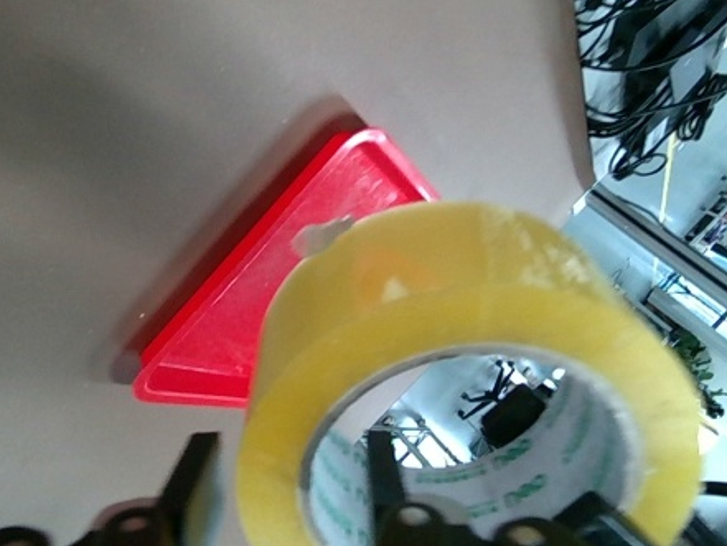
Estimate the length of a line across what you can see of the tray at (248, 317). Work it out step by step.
Real size ≈ 33.0 cm
Opposite edges: (167, 403), (398, 151)
Size in pixels = √((398 - 167)² + (403 - 151)²) = 342 px
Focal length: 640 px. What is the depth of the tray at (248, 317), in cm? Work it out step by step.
Distance = focal length × real size / size in pixels = 640 × 33.0 / 342 = 61.8 cm
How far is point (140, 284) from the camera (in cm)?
55.6
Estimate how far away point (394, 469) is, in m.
0.140
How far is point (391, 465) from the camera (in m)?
0.140
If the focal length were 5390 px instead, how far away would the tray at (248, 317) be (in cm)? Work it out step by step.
Distance = focal length × real size / size in pixels = 5390 × 33.0 / 342 = 520.1 cm
